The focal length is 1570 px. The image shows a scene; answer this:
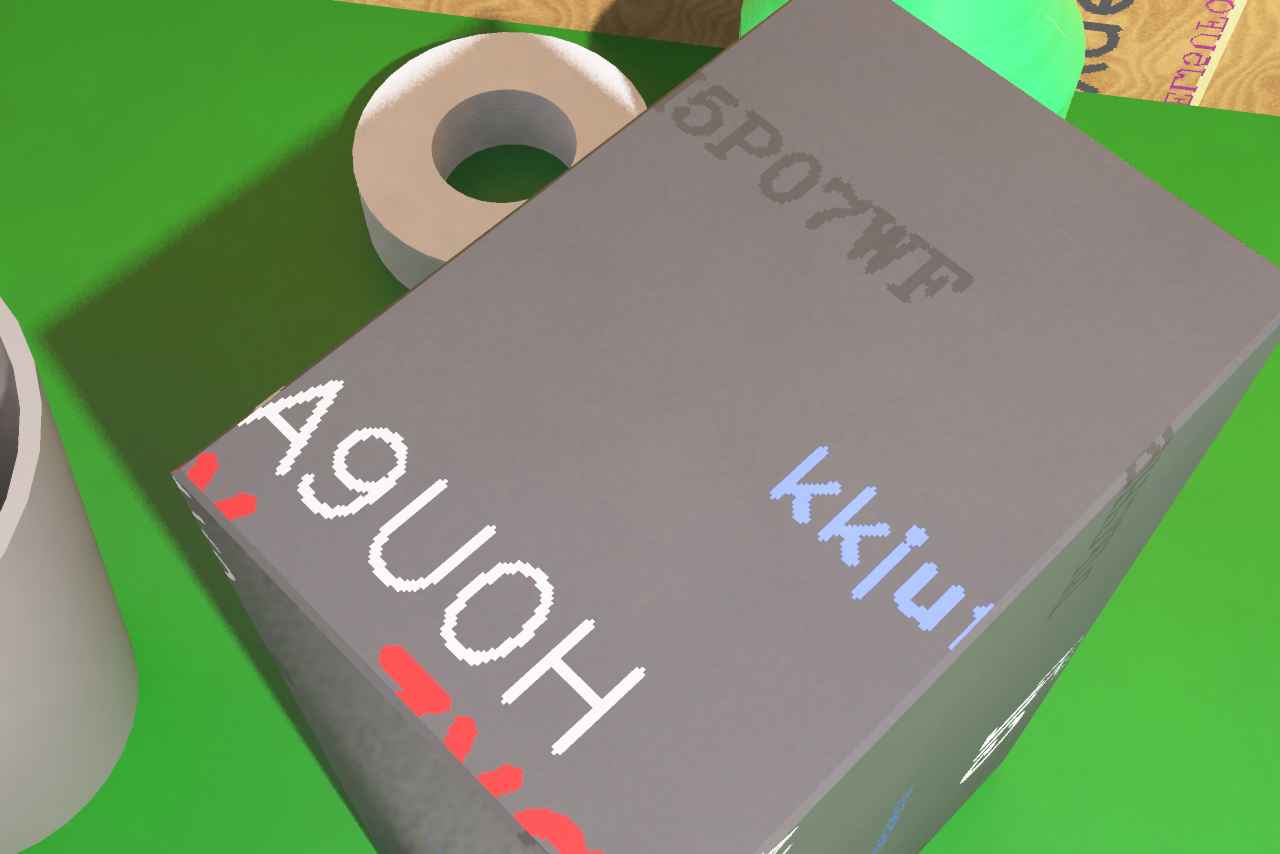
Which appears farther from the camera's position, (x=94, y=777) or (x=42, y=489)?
(x=94, y=777)

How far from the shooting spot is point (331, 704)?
0.578ft

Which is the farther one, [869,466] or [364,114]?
[364,114]

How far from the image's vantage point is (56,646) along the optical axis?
243mm

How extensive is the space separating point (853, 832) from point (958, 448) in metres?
0.049

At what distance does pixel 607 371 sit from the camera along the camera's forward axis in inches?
6.11

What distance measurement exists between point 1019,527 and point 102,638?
17.7 cm

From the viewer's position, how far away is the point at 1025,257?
16.2cm

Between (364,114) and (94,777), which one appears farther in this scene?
(364,114)

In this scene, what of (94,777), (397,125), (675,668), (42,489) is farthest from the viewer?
(397,125)

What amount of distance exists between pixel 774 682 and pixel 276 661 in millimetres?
77

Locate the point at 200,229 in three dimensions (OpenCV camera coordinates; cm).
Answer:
(-10.0, -4.5, 35.8)

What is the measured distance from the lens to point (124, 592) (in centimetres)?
31.4

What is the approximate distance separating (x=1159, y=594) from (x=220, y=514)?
22.1cm

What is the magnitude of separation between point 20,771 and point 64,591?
38 millimetres

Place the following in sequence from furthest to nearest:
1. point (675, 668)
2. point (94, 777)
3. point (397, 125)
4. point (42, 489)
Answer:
point (397, 125), point (94, 777), point (42, 489), point (675, 668)

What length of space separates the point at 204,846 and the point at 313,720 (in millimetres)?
100

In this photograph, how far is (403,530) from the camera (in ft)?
0.481

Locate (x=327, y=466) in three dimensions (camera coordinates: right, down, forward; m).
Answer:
(-0.030, 0.004, 0.150)

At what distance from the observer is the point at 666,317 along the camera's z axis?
6.23 inches

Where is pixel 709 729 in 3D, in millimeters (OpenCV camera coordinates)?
(6, 26, 137)

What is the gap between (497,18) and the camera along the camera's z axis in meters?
0.390

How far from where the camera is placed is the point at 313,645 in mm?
154
